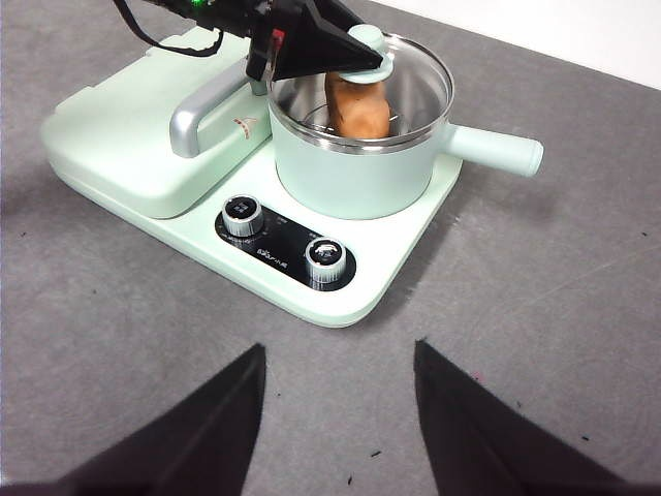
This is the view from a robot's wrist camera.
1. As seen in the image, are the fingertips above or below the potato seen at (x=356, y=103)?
Below
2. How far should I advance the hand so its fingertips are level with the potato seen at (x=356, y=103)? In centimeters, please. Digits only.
30.5
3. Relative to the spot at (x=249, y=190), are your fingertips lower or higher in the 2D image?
Lower
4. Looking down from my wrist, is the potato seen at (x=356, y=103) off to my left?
Nope
